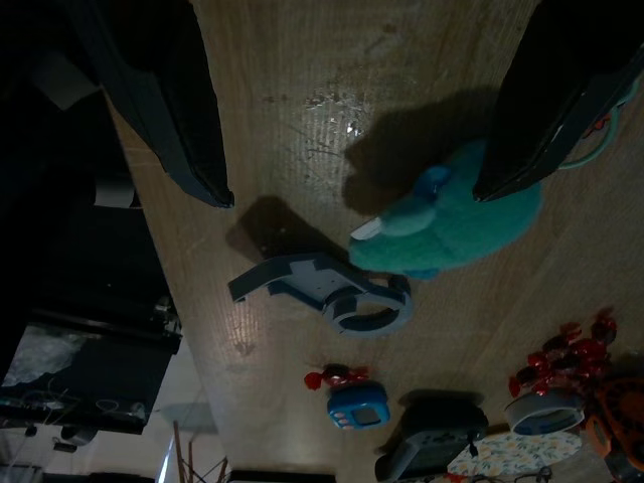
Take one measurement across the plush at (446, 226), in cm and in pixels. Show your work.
Actual size ≈ 5.1 cm
Endpoints: (417, 180), (469, 262)
Apparent size = √((469 − 417)² + (262 − 180)²) = 97 px
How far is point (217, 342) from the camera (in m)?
0.344
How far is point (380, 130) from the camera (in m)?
0.196
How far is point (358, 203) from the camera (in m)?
0.230
